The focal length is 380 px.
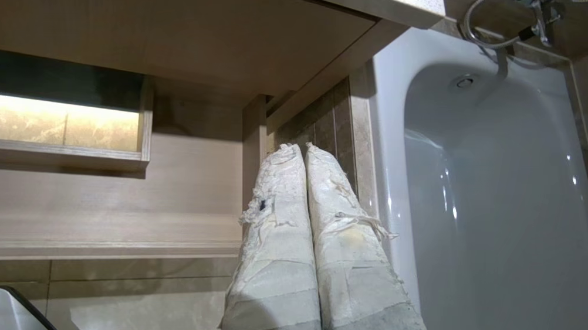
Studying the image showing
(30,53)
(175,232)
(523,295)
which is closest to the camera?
(30,53)

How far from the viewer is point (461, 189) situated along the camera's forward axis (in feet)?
4.297

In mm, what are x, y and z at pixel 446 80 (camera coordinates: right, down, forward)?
(389, -217, 1001)

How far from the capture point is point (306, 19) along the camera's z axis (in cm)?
53.6

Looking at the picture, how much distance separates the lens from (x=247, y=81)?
28.69 inches

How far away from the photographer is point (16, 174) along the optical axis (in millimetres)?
641

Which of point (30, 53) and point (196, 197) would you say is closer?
point (30, 53)

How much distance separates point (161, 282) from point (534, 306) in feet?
3.500

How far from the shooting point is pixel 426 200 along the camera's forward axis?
4.180ft

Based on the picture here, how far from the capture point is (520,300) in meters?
1.144

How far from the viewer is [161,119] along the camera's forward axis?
81.3 cm

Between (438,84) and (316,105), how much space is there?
0.387 metres

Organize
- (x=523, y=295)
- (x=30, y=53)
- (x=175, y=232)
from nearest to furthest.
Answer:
(x=30, y=53) < (x=175, y=232) < (x=523, y=295)

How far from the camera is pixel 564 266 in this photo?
1076 millimetres

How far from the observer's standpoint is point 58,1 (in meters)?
0.455

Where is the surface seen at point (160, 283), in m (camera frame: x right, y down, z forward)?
(-0.362, 0.321, 0.985)

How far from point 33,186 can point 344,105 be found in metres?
0.597

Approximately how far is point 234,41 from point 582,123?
44.93 inches

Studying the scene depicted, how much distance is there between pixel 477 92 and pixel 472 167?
0.300 metres

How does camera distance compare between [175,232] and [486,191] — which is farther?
[486,191]

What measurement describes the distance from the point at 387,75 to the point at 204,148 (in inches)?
16.52

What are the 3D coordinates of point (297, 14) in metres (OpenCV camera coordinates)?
(0.003, -0.206, 0.525)

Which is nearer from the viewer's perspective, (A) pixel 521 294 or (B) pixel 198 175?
(B) pixel 198 175
